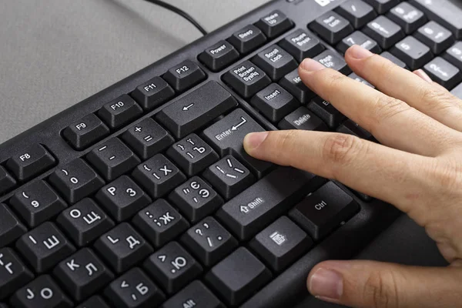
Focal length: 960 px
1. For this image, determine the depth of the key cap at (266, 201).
39.0 centimeters from the camera.
